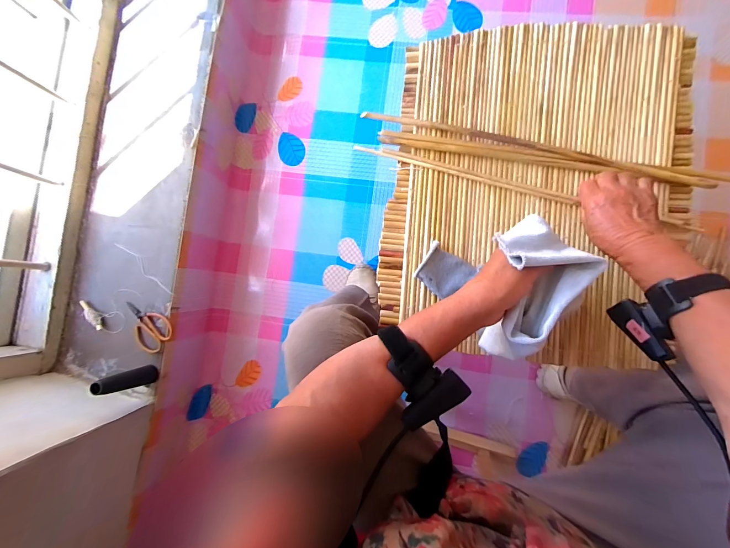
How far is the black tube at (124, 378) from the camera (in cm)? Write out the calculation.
Edge pixels: (89, 391), (159, 371)
Actual size ~ 14.5 cm
Size in the image = sqrt((159 - 89)**2 + (391 - 371)**2) = 73 px
Focal length ~ 310 px
Distance from the camera = focal length * actual size / size in the image = 310 * 14.5 / 73 = 61.6 cm
